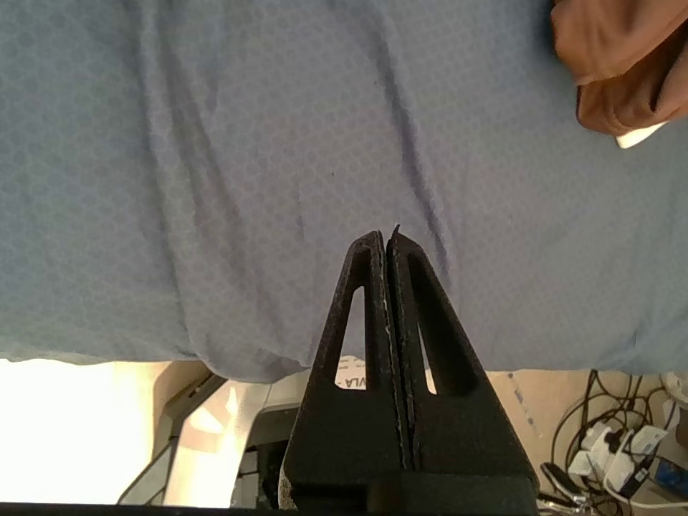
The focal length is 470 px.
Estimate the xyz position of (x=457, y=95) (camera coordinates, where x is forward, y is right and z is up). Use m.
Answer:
(0.290, 0.070, 0.099)

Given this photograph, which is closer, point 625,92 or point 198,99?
point 198,99

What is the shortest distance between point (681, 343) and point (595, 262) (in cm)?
14.5

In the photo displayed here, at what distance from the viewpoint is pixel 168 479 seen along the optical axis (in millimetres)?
592

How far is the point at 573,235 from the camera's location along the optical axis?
0.353 metres

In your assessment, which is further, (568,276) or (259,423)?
(259,423)

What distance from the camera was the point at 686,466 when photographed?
130.0 cm

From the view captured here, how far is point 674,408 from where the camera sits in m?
1.257

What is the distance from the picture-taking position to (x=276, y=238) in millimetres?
249

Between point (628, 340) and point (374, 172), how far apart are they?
28.4cm

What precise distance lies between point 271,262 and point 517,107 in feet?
0.637

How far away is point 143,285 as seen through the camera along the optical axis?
22.9 centimetres

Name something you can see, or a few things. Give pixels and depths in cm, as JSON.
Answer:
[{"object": "garment", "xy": [643, 65], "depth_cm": 29.7}]

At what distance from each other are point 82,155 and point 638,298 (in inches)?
16.20

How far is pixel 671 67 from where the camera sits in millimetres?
290

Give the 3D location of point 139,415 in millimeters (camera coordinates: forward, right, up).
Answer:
(790, -347, -267)

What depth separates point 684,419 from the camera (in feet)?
4.223

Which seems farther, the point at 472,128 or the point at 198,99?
the point at 472,128
